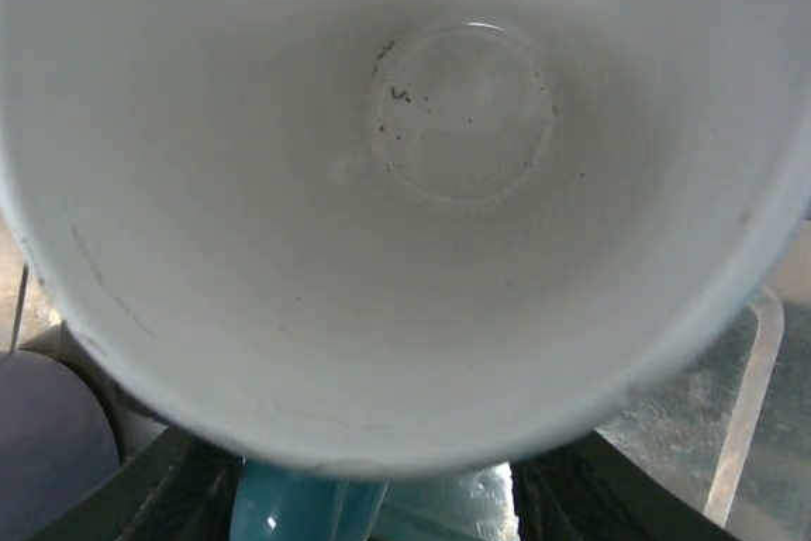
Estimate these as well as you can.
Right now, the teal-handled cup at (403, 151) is 0.074 meters from the gripper tips.
